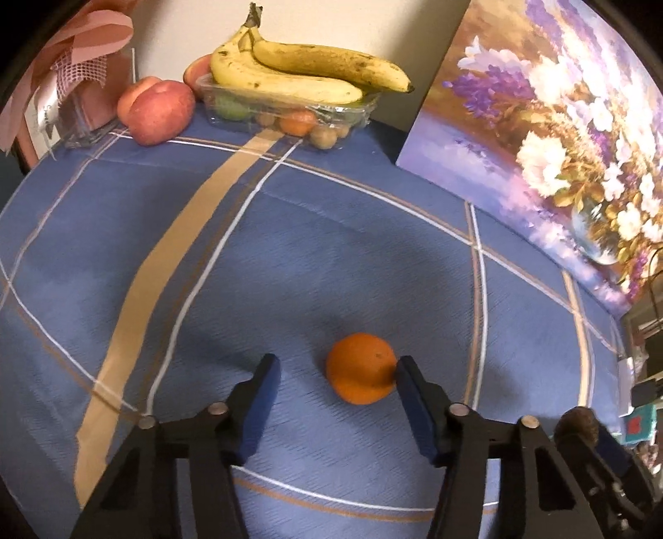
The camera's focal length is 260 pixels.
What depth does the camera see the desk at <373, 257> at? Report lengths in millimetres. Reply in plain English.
The desk at <373, 257> lies at roughly 178 millimetres from the camera.
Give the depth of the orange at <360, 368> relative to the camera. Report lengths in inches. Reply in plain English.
In camera coordinates, the orange at <360, 368> has a depth of 4.6 inches.
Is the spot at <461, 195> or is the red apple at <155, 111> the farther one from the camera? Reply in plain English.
When the spot at <461, 195> and the red apple at <155, 111> are compared by camera distance, the farther is the spot at <461, 195>.
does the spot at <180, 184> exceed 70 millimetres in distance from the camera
yes
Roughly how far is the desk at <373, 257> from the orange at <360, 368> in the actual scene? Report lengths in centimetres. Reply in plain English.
The Euclidean distance from the desk at <373, 257> to the orange at <360, 368> measures 8.7 centimetres.
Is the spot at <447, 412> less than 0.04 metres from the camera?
no
